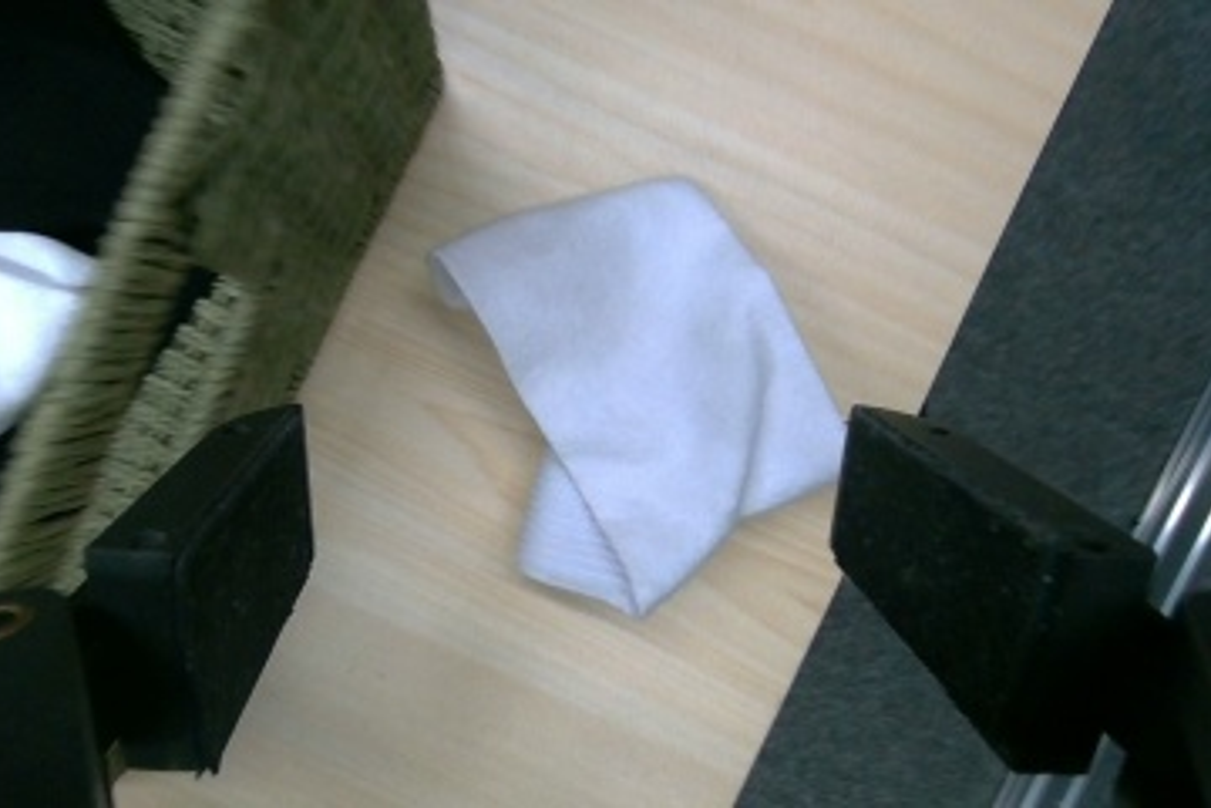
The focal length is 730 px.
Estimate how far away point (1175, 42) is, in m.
0.84
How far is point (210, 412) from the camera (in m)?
0.17
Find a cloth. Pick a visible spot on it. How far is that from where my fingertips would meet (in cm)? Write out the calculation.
Where the fingertips would meet: pixel (568, 446), depth: about 11.2 cm
Cloth: pixel (613, 284), depth: about 21.5 cm
Ahead = object depth - fingertip depth = 21.5 - 11.2 = 10.3 cm
Right of the fingertips: about 2.2 cm
Down from the fingertips: about -4.1 cm
Total distance = sqrt(ahead^2 + right^2 + down^2) = sqrt(10.3^2 + 2.2^2 + (-4.1)^2) = 11.3 cm
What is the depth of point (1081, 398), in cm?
85.6
